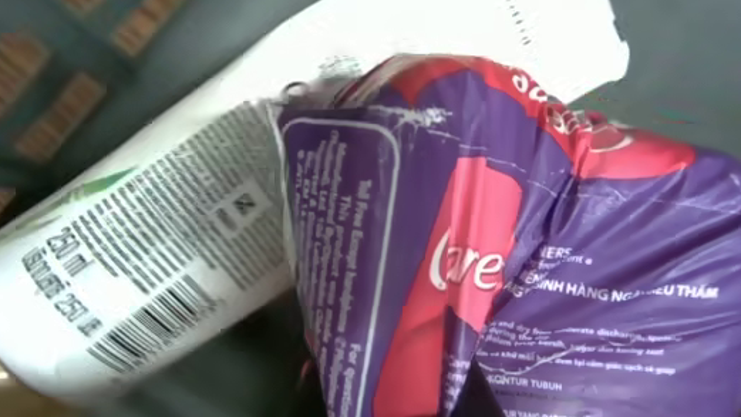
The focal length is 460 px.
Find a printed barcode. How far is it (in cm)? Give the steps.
Pixel: (131, 345)
Edge pixels: (106, 363), (202, 290)
Size in pixels = √((202 - 106)² + (363 - 290)²) = 121 px
Physical size ≈ 2.7 cm
Depth = focal length × physical size / size in pixels = 460 × 2.7 / 121 = 10.3 cm
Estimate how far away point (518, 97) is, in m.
0.08
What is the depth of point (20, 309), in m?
0.10
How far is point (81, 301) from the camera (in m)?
0.10
